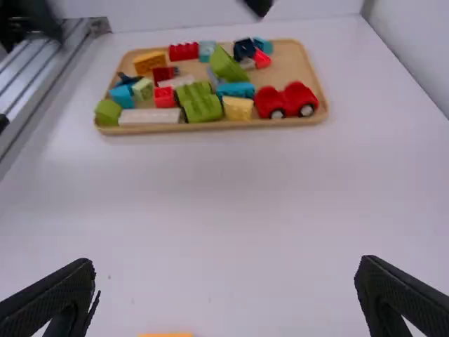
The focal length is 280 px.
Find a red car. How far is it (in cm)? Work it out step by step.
Pixel: (295, 102)
Edges: (255, 101), (316, 98)
Size in pixels = sqrt((316 - 255)^2 + (101 - 98)^2) = 61 px
True size ≈ 9.4 cm
Depth = focal length * true size / size in pixels = 280 * 9.4 / 61 = 43.1 cm
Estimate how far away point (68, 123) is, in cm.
46.9
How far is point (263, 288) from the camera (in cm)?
27.5
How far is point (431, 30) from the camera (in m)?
0.480
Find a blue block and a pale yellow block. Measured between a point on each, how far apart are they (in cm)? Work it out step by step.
Blue block: pixel (119, 94), depth ≈ 45.1 cm
Pale yellow block: pixel (237, 107), depth ≈ 41.5 cm
Offset in the image plane ≈ 19.5 cm
Depth offset = 45.1 - 41.5 = 3.6 cm
Distance = sqrt(offset in the image plane^2 + depth offset^2) = sqrt(19.5^2 + 3.6^2) = 19.8 cm
